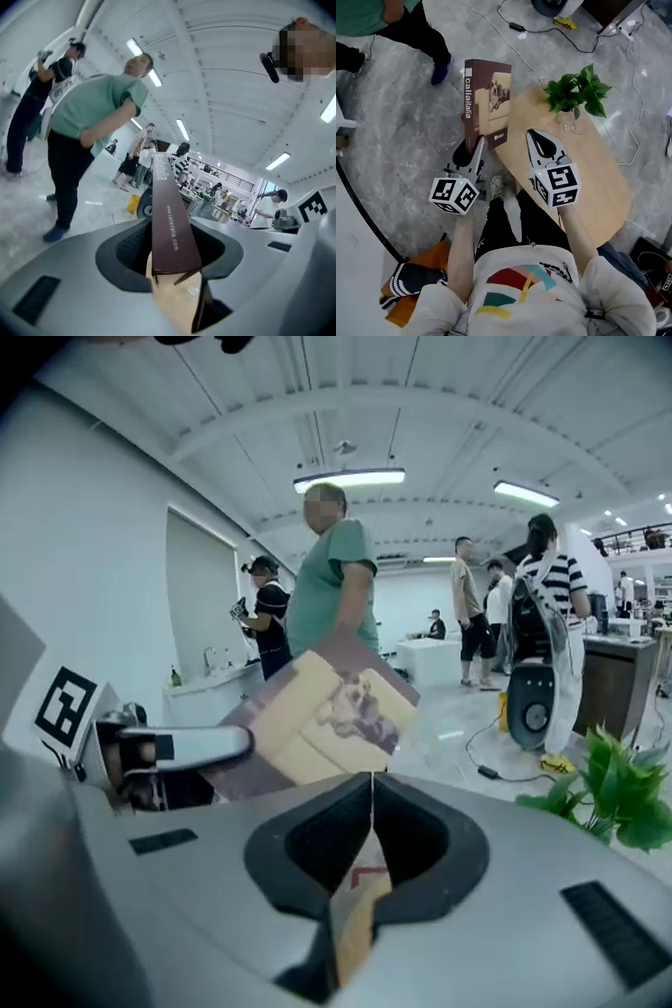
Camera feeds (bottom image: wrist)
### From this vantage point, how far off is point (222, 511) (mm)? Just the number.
1977

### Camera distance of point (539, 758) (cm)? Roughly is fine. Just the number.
81

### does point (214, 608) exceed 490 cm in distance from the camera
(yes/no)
No.

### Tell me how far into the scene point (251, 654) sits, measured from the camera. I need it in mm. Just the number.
3150

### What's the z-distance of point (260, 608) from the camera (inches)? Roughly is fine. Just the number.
59

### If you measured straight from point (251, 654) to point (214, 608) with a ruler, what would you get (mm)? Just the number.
974

